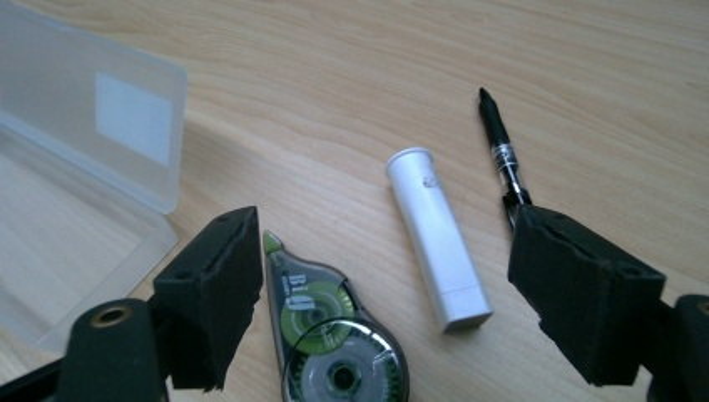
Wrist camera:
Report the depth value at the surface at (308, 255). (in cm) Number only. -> 18.4
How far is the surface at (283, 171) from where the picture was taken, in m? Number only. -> 0.216
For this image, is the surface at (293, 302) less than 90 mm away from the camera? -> No
